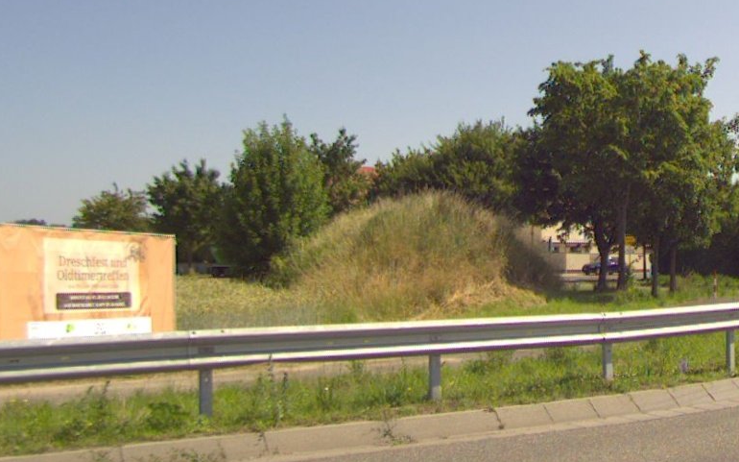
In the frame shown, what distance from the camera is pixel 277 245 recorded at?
44603mm

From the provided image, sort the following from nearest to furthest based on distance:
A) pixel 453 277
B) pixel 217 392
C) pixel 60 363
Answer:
pixel 60 363 < pixel 217 392 < pixel 453 277

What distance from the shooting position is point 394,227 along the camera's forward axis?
2676 cm

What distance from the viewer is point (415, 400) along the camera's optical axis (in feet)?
28.0

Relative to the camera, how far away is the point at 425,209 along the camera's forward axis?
27844 mm

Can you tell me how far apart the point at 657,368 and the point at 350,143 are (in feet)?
177

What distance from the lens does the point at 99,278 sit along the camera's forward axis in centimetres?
1534

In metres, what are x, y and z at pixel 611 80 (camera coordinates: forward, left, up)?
(30.52, -7.97, 4.81)

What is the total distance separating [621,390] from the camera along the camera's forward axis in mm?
8839

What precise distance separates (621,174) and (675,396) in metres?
19.8

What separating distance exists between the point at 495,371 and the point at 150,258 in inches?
285

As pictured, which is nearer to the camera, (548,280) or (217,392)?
(217,392)

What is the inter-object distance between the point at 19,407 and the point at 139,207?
69.3 m

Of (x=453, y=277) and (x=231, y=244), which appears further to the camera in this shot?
(x=231, y=244)

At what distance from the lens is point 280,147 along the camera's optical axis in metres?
44.2

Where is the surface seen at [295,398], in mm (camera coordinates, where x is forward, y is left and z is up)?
(8832, 633, -1447)

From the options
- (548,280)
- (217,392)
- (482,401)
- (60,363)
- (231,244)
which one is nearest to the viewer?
(60,363)

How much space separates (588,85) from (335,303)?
14.0 meters

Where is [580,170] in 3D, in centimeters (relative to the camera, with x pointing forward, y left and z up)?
(2886, -654, 183)

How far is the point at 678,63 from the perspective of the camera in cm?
3258

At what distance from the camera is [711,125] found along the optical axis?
3122 centimetres

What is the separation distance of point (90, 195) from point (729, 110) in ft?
177

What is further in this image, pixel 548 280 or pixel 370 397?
pixel 548 280
